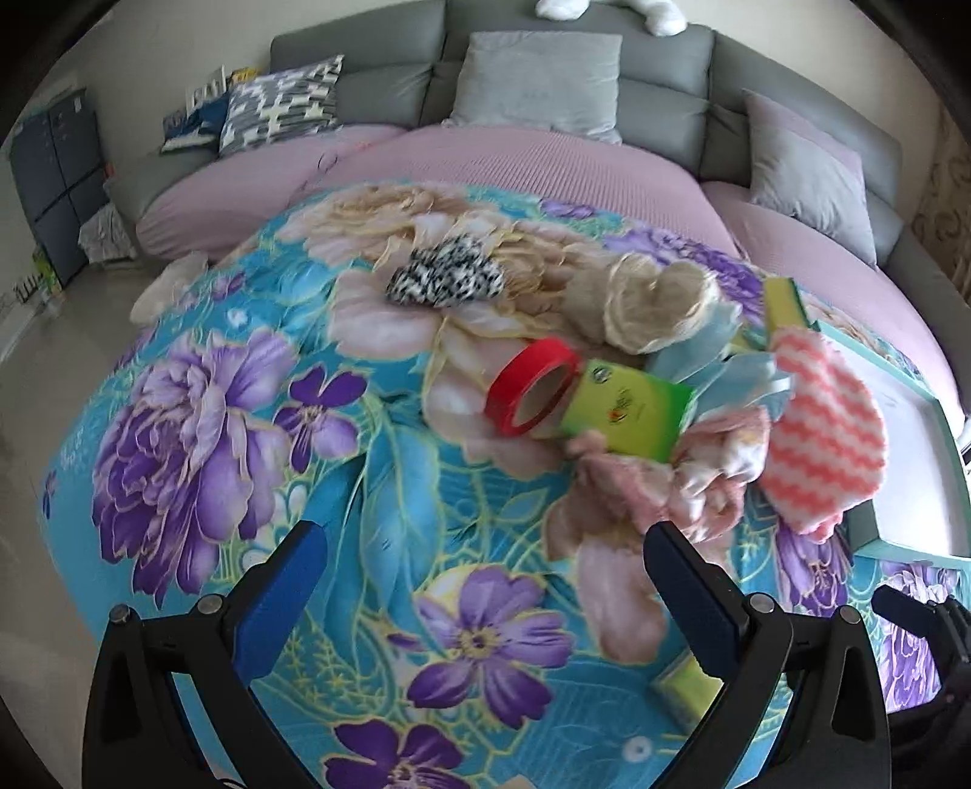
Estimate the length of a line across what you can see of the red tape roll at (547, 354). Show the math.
Actual size ≈ 5.4 cm
Edges: (495, 424), (568, 347)
Apparent size = √((568 − 495)² + (424 − 347)²) = 106 px
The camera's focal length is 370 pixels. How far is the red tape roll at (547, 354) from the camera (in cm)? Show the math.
Depth = focal length × actual size / apparent size = 370 × 5.4 / 106 = 18.8 cm
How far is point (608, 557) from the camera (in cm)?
16.4
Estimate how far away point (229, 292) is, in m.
0.272
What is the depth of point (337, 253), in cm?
29.4
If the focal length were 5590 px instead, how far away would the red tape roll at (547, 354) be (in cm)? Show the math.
Depth = focal length × actual size / apparent size = 5590 × 5.4 / 106 = 284.8 cm
